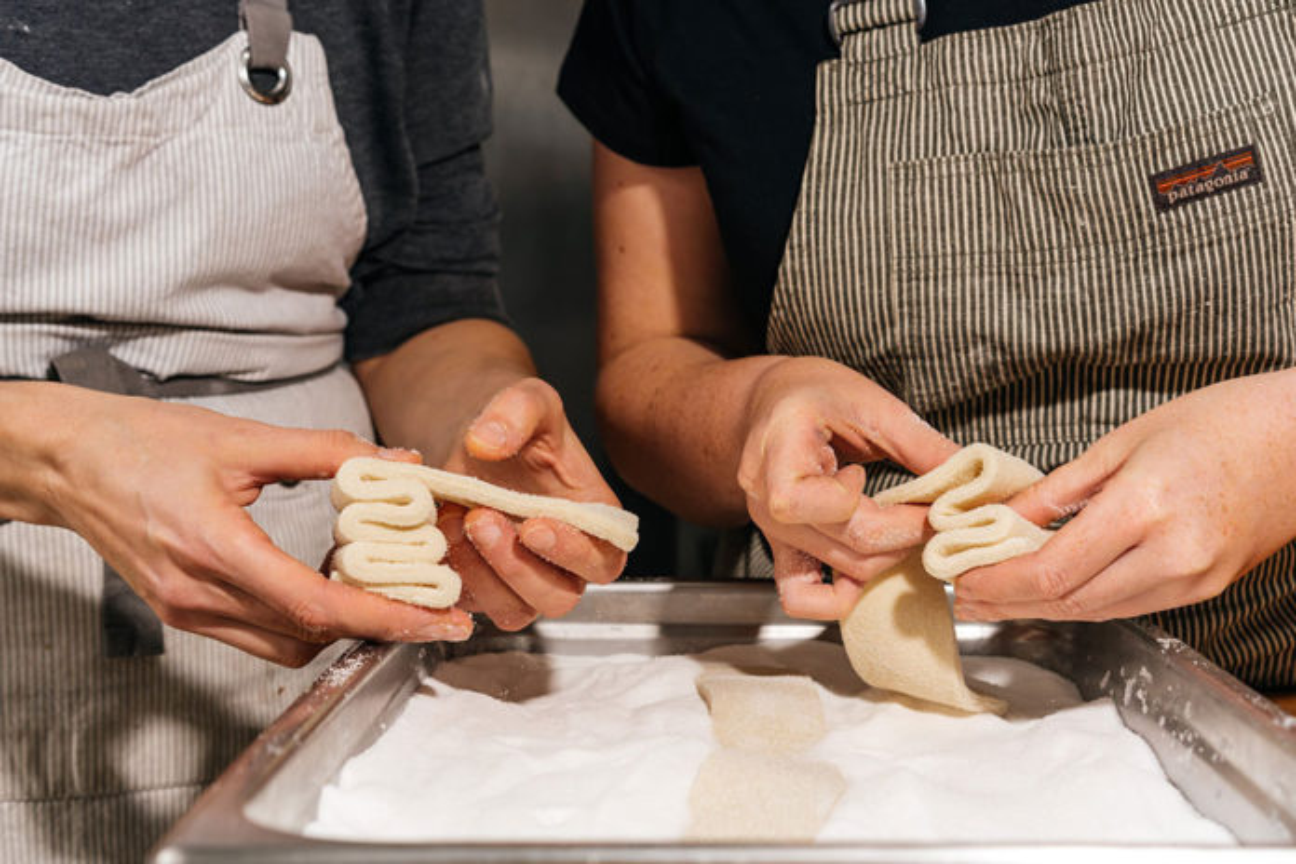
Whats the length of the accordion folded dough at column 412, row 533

Approximately 5 inches.

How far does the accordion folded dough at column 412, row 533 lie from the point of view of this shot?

Approximately 26 inches.

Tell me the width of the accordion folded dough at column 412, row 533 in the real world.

Approximately 2 inches.

